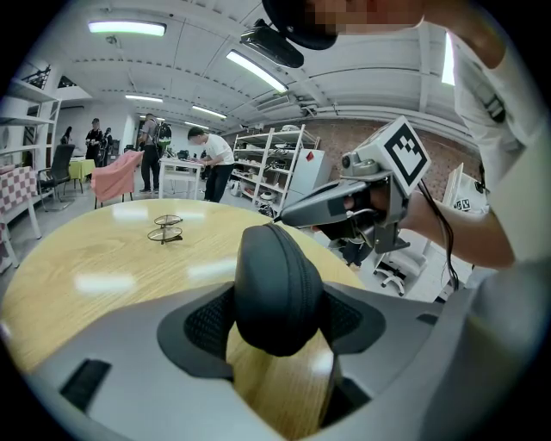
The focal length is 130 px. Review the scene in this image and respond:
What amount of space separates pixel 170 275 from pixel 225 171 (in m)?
2.12

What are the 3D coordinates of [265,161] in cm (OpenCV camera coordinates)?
(-23.3, -145.0, 304.5)

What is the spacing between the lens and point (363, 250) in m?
1.40

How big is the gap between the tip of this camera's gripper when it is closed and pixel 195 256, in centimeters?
14.7

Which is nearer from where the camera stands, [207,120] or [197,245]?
[197,245]

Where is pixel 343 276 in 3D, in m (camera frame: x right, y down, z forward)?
(0.139, 0.116, 0.232)

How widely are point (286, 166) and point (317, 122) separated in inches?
52.26

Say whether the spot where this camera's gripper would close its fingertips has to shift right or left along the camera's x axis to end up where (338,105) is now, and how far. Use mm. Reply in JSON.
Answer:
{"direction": "right", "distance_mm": 1202}

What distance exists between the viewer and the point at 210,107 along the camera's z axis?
3.59 meters

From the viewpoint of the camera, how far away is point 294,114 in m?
2.77

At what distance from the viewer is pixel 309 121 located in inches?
107.21

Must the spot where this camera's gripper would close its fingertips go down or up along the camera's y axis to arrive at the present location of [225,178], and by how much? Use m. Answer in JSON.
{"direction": "up", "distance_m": 0.732}

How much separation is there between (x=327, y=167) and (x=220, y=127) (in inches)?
223.78

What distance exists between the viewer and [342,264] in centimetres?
27.9

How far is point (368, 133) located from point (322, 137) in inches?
39.26

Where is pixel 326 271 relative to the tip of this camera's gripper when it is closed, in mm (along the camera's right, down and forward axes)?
(95, 50, 128)

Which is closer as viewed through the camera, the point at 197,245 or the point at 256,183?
the point at 197,245

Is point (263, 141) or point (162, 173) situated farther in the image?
point (263, 141)

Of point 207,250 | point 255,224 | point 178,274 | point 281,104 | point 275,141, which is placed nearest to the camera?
point 178,274

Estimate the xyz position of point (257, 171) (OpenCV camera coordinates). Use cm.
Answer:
(-50.3, -141.4, 365.3)

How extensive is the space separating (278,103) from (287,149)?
128.4 cm

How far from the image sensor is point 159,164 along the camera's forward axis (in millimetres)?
2068

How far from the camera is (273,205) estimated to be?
3080 mm

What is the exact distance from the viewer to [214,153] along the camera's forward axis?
173.1 cm

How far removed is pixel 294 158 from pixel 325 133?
1056 mm

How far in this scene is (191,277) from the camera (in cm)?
14.0

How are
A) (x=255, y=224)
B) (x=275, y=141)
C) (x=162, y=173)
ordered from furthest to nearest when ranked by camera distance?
(x=275, y=141) → (x=162, y=173) → (x=255, y=224)
